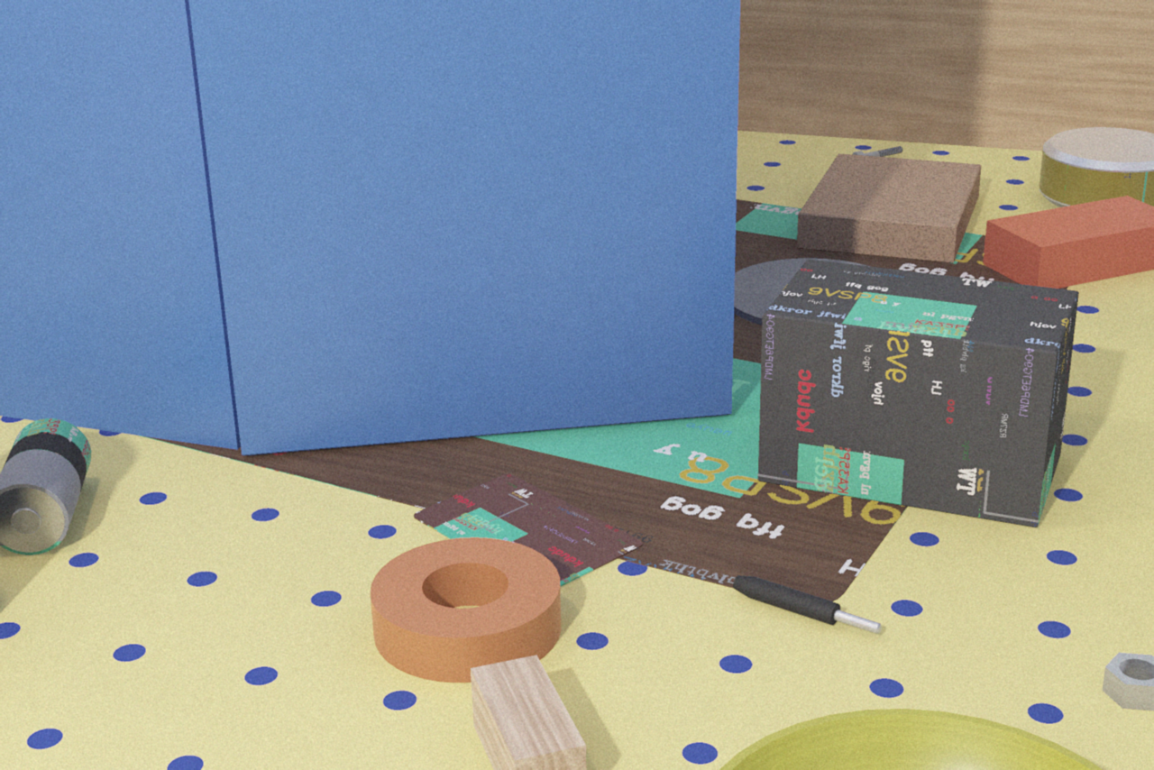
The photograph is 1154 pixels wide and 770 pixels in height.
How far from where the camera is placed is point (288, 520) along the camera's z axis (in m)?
0.701

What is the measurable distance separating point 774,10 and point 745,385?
60.8cm

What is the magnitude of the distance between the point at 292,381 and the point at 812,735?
325 mm

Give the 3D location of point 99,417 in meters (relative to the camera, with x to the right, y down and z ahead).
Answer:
(-0.223, 0.015, 0.780)

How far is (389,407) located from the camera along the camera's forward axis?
2.464ft

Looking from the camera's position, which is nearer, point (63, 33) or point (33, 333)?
point (63, 33)

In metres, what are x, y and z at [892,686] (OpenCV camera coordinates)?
(0.111, 0.106, 0.584)

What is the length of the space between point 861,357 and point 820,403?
0.028m

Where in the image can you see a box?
[916, 389]

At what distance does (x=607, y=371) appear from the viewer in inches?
29.92

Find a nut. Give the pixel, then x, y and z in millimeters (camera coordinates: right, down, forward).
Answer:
(1131, 681), at (188, 101, 567)

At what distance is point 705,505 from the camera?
0.705 meters

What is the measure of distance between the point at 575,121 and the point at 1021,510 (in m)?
0.246

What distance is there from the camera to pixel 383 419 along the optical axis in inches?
29.65

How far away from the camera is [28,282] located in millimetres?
761

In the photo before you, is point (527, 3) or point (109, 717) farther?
point (527, 3)

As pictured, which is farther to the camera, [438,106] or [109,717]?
[438,106]

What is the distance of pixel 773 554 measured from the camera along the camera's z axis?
2.190 ft

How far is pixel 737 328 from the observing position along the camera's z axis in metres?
0.879
